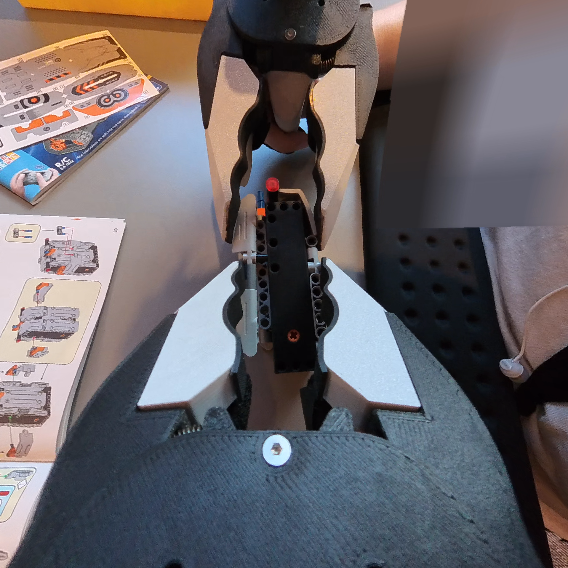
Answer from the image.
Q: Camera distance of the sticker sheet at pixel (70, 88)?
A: about 10.1 inches
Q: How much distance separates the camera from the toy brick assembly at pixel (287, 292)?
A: about 5.5 inches
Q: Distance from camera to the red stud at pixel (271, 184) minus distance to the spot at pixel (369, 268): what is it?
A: about -2.3 inches
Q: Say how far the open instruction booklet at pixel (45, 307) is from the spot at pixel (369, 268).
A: about 10.3 inches
